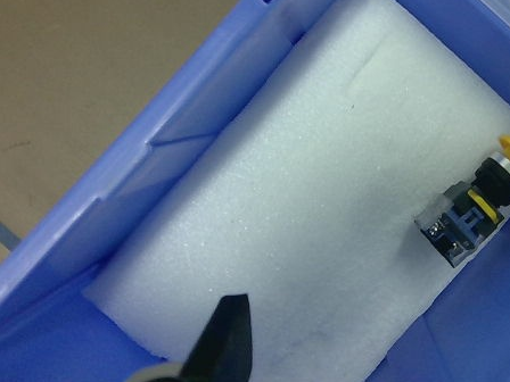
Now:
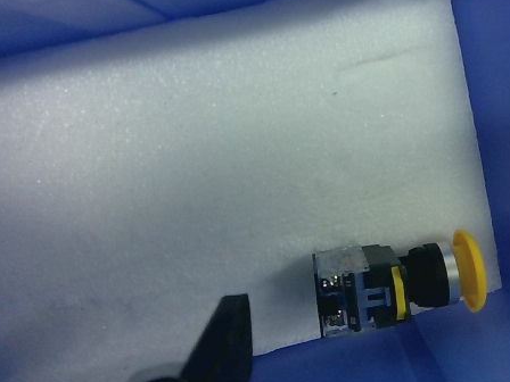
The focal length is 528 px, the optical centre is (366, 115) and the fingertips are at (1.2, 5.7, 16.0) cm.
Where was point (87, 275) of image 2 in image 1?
[280, 330]
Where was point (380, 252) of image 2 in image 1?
[457, 188]
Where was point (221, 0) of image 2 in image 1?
[239, 99]
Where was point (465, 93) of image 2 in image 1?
[438, 43]
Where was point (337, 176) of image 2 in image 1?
[393, 159]
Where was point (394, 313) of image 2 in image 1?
[489, 220]
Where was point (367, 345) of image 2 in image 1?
[490, 255]
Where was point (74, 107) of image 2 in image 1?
[199, 229]
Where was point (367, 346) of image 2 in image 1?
[490, 256]
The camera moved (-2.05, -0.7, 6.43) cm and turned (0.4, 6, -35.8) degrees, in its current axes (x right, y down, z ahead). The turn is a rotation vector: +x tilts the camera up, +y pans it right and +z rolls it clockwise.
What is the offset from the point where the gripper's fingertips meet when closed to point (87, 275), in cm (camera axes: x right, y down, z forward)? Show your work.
Same point in image 1: (280, 330)
Lens distortion: small
With the camera's turn undone = (280, 330) rotated by (-0.4, -6, 35.8) degrees = (109, 230)
Shift in y = 230 - 275 = -45 px
Pixels from centre = 230 - 115 = 115 px
Depth = (focal length * move down - pixels from centre * move ahead) / shift = (528 * (-0.7) - 115 * 6.43) / (-45) = (-369.6 - 739.45) / (-45) = -1109.05 / (-45) = 24.6 cm
Right of the camera = (x - centre x) * depth / focal length = (87 - 366) * 24.6 / 528 = -13.0 cm
Down from the camera = (y - centre y) * depth / focal length = (275 - 115) * 24.6 / 528 = 7.5 cm
Offset = (right, down, depth) - fingertips = (-13.0, 7.5, 24.6) - (1.2, 5.7, 16.0) = (-14.2, 1.8, 8.6) cm
Would closing now pinch that exact spot? no
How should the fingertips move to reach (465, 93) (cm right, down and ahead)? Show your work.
Same point in image 1: (438, 43)
Lens distortion: small
With the camera's turn undone = (438, 43) rotated by (-0.4, -6, 35.8) degrees = (413, 86)
Shift in x = 413 - 465 = -52 px
Pixels from centre = 413 - 366 = 47 px
Depth = (focal length * move right - pixels from centre * move ahead) / shift = (528 * (-2.05) - 47 * 6.43) / (-52) = (-1082.4 - 302.21) / (-52) = -1384.61 / (-52) = 26.6 cm
Right of the camera = (x - centre x) * depth / focal length = (465 - 366) * 26.6 / 528 = 5.0 cm
Down from the camera = (y - centre y) * depth / focal length = (93 - 115) * 26.6 / 528 = -1.1 cm
Offset = (right, down, depth) - fingertips = (5.0, -1.1, 26.6) - (1.2, 5.7, 16.0) = (3.8, -6.8, 10.6) cm
Would closing now pinch that exact spot? no
